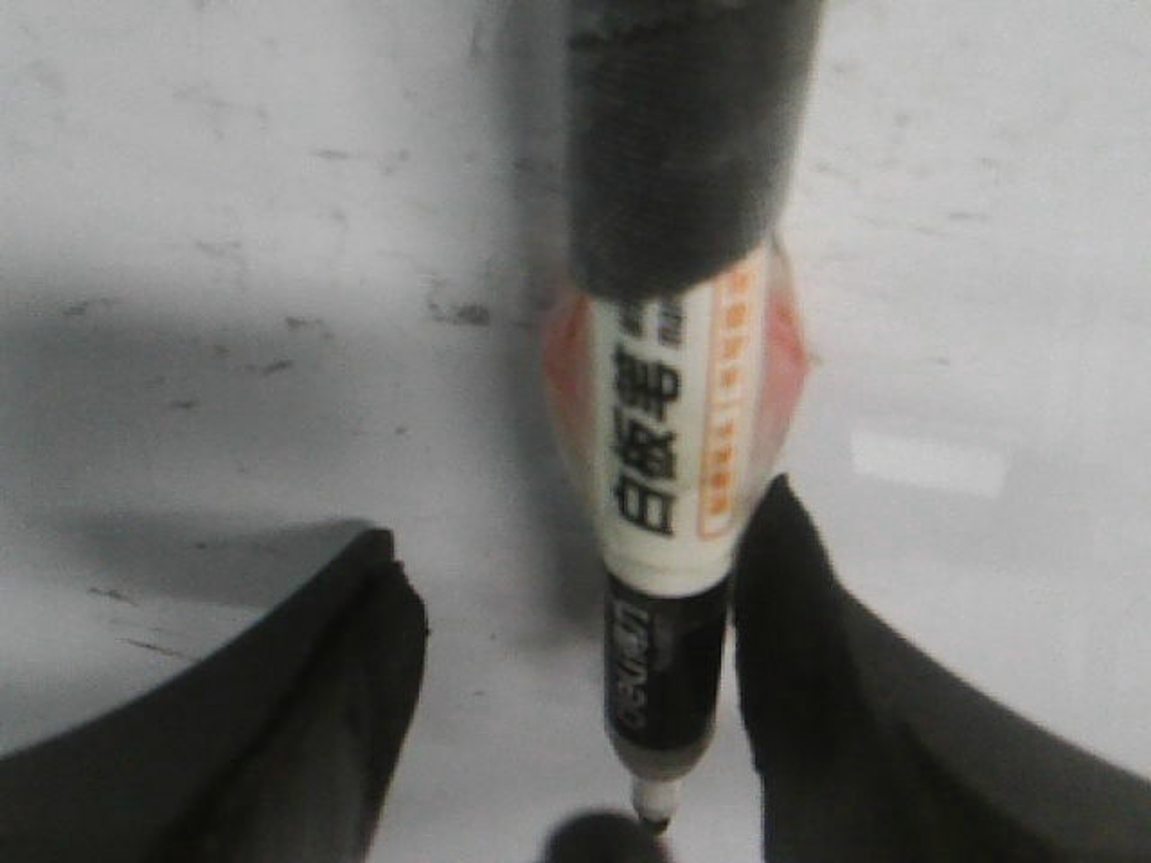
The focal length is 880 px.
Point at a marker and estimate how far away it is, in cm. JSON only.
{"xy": [686, 85], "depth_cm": 6.5}
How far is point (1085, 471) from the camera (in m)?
0.12
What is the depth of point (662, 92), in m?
0.07
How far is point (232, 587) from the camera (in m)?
0.14
